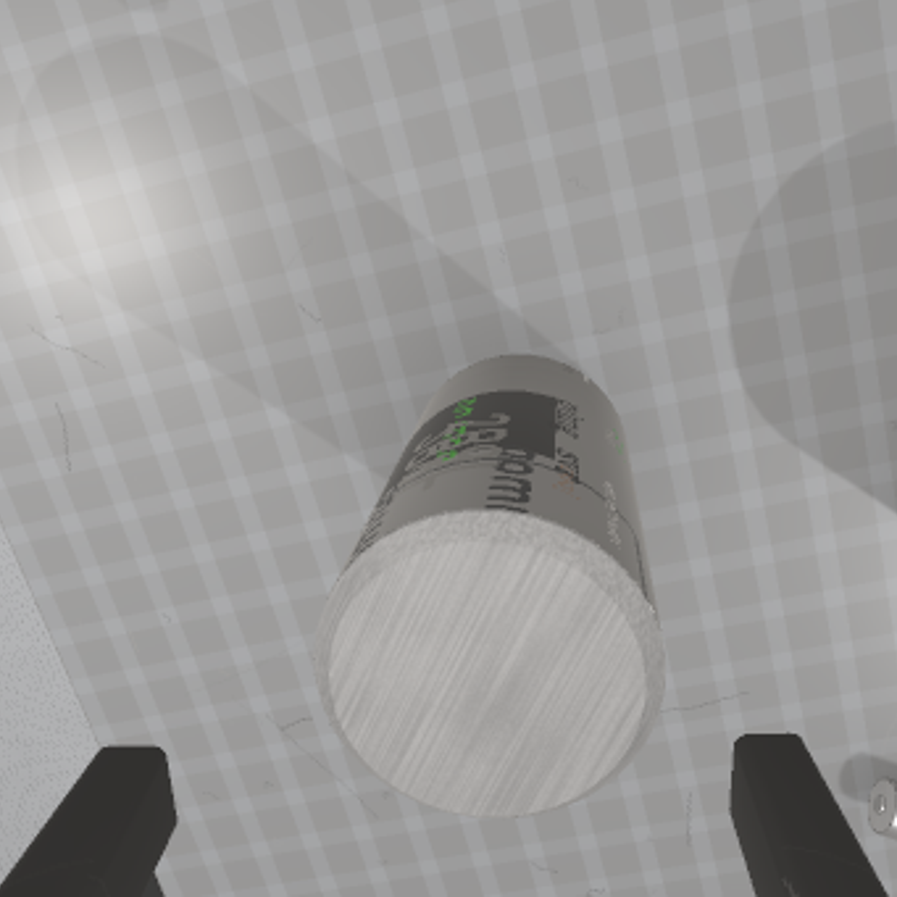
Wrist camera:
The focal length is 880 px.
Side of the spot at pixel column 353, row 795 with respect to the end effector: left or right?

left

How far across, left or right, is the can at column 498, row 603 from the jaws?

0.6 cm right

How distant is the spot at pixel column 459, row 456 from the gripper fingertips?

~7.6 cm

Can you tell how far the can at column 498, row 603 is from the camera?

~15.6 cm

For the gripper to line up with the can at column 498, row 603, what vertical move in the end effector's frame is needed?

0.4 cm up

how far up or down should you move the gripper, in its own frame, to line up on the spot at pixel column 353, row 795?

14.9 cm down

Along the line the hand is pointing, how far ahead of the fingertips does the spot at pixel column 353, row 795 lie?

~16.2 cm

